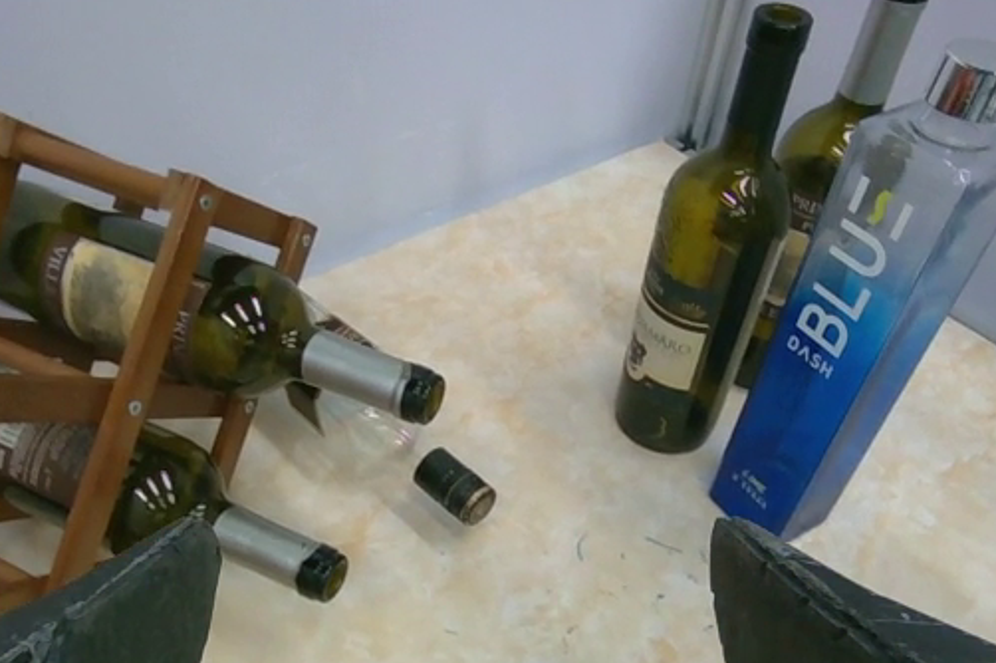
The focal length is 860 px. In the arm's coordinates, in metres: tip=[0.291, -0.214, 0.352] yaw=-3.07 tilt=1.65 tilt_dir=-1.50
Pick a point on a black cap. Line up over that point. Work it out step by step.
Black cap: pixel (449, 481)
Going straight down, the gripper lands: below the picture
Error right in the picture ≈ -0.004 m
Error up in the picture ≈ 0.260 m
Picture right, in the arm's axes = (cos(yaw), sin(yaw)) = (cos(-3.07), sin(-3.07)) = (-0.997, -0.072)
Picture up, in the arm's axes = (-sin(yaw), cos(yaw)) = (0.072, -0.997)
Move = error right × picture right + error up × picture up = -0.004 × (-0.997, -0.072) + 0.260 × (0.072, -0.997) = (0.023, -0.259) m
New position = tip + move = (0.291, -0.214) + (0.023, -0.259) = (0.314, -0.473) m
Length of the move = √(0.023² + (-0.259)²) = 0.260 m
Lined up to begin with (within 0.02 m)? 0.260 ≥ 0.02, so no
